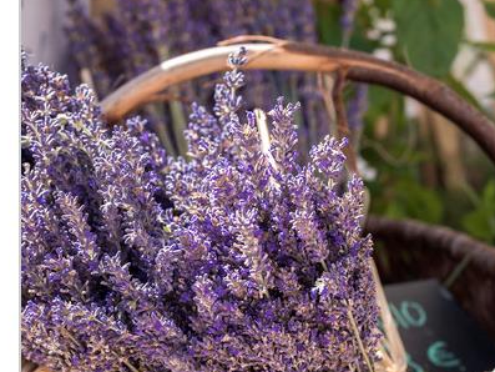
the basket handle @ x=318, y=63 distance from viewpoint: 116.5cm
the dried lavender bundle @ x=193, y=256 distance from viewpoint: 99.8cm
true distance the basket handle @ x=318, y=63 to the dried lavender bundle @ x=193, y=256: 25.1cm
